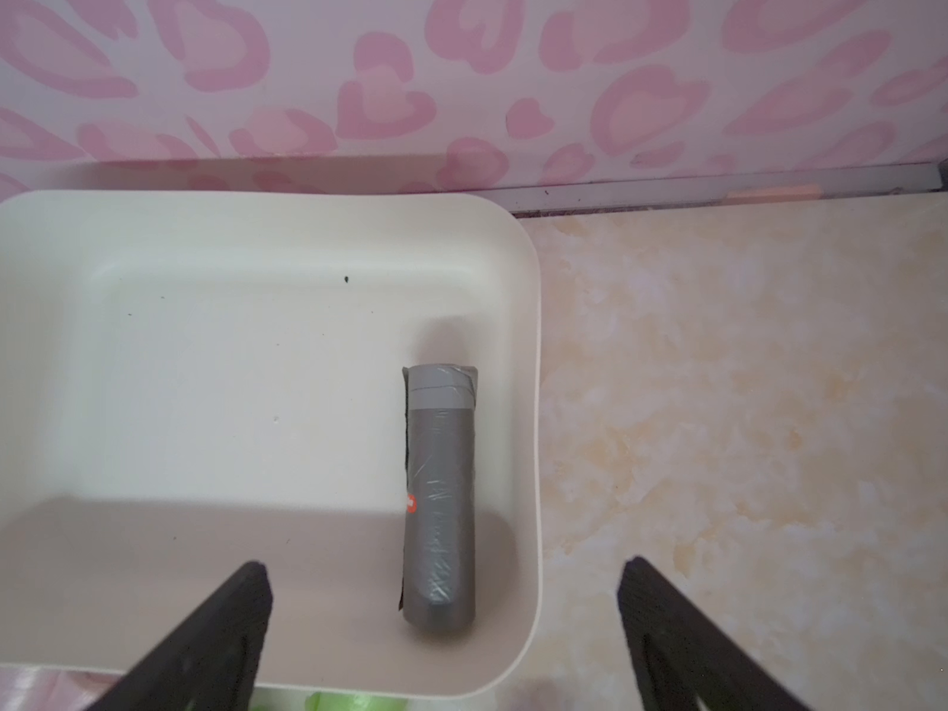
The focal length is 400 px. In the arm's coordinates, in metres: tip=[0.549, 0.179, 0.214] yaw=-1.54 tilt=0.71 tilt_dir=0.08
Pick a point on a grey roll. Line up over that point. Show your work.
Grey roll: at (439, 493)
Spot straight below the gripper: (450, 512)
Error right in the picture ≈ -0.007 m
Error up in the picture ≈ 0.010 m
Picture right, in the arm's axes = (cos(yaw), sin(yaw)) = (cos(-1.54), sin(-1.54)) = (0.031, -1.000)
Picture up, in the arm's axes = (-sin(yaw), cos(yaw)) = (1.000, 0.031)
Move = error right × picture right + error up × picture up = -0.007 × (0.031, -1.000) + 0.010 × (1.000, 0.031) = (0.010, 0.007) m
Target = tip + move = (0.549, 0.179) + (0.010, 0.007) = (0.559, 0.186) m
Length of the move = √(0.010² + 0.007²) = 0.012 m
Lined up before the move (within 0.02 m)? 0.012 < 0.02, so yes
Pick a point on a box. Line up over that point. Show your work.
Box: at (28, 258)
Spot straight below the gripper: (450, 512)
Error right in the picture ≈ -0.280 m
Error up in the picture ≈ 0.148 m
Picture right, in the arm's axes = (cos(yaw), sin(yaw)) = (cos(-1.54), sin(-1.54)) = (0.031, -1.000)
Picture up, in the arm's axes = (-sin(yaw), cos(yaw)) = (1.000, 0.031)
Move = error right × picture right + error up × picture up = -0.280 × (0.031, -1.000) + 0.148 × (1.000, 0.031) = (0.139, 0.285) m
Target = tip + move = (0.549, 0.179) + (0.139, 0.285) = (0.688, 0.464) m
Length of the move = √(0.139² + 0.285²) = 0.317 m
Lined up before the move (within 0.02 m)? 0.317 ≥ 0.02, so no
